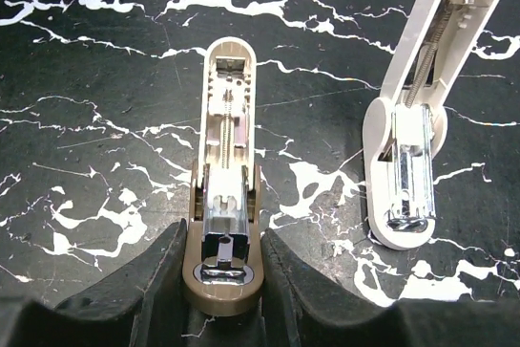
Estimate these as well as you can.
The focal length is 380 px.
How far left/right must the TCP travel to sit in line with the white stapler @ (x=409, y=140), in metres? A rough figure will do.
0.08 metres right or so.
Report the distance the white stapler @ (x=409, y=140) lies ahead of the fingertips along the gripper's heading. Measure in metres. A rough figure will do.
Close to 0.04 metres.
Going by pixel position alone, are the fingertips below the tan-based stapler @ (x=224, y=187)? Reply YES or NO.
YES.
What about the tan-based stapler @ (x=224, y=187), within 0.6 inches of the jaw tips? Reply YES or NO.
NO
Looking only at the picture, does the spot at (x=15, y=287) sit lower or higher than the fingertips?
In the picture, the spot at (x=15, y=287) appears lower than the fingertips.
